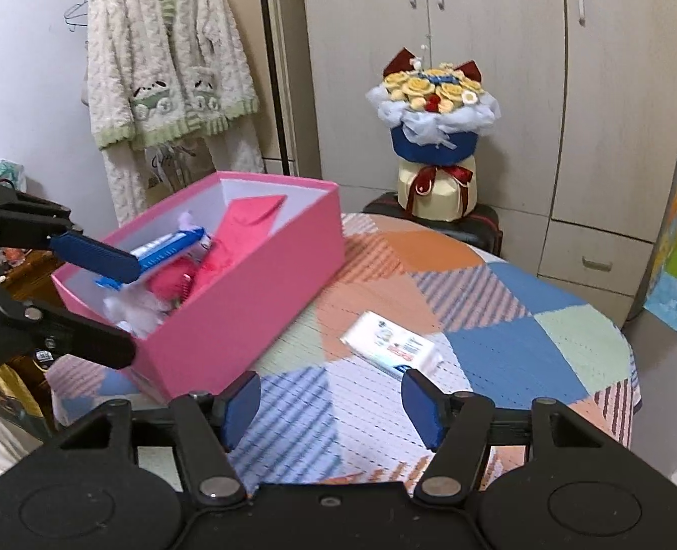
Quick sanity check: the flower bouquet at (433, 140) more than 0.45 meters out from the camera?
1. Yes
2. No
1
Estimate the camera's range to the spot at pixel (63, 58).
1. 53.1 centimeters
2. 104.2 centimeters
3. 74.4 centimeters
2
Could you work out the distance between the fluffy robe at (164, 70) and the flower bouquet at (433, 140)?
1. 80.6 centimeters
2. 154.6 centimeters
1
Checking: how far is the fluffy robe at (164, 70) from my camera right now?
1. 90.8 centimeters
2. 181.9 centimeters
1
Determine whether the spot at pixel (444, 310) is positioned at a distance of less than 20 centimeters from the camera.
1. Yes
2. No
2
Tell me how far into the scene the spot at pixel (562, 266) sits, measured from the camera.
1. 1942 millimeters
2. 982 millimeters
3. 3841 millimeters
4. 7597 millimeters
2
